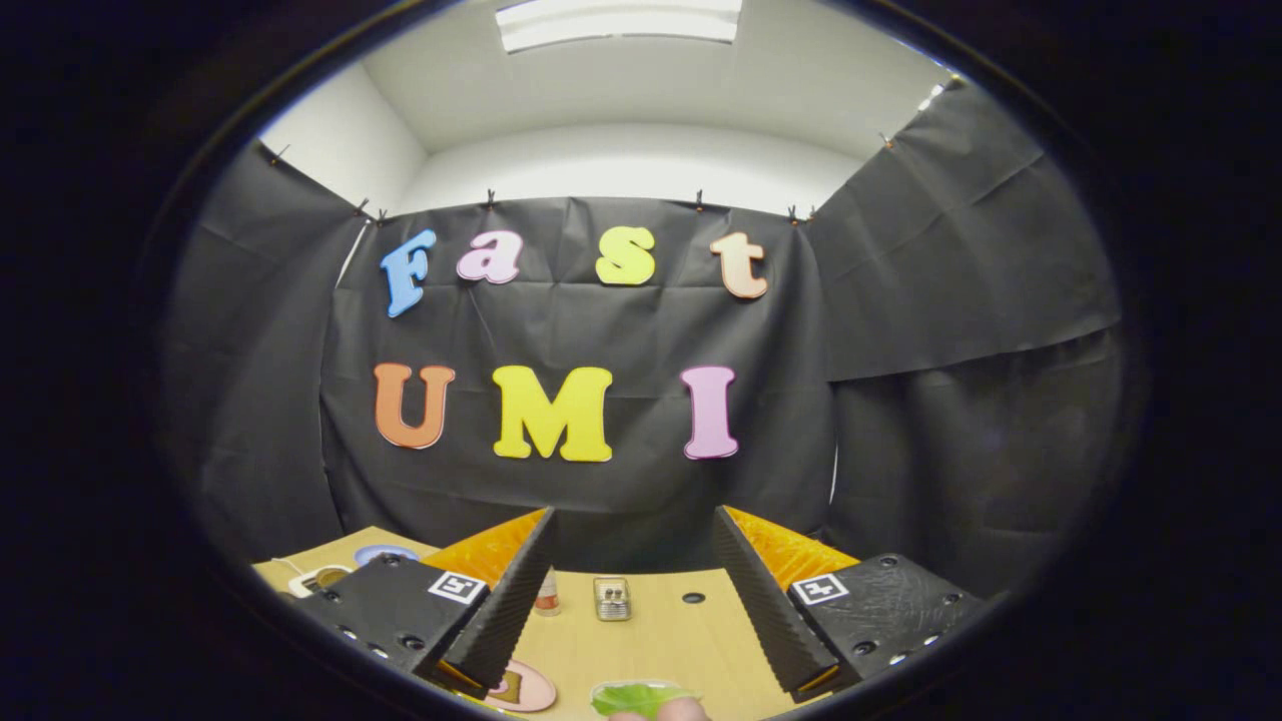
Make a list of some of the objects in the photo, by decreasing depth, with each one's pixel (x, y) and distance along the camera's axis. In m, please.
1. orange letter: [735, 250], 1.067 m
2. yellow letter: [626, 259], 1.038 m
3. pink letter: [495, 255], 0.988 m
4. pink letter: [711, 438], 0.941 m
5. yellow letter: [577, 410], 0.929 m
6. blue letter: [408, 263], 0.920 m
7. orange letter: [391, 378], 0.835 m
8. small metal box: [612, 594], 0.508 m

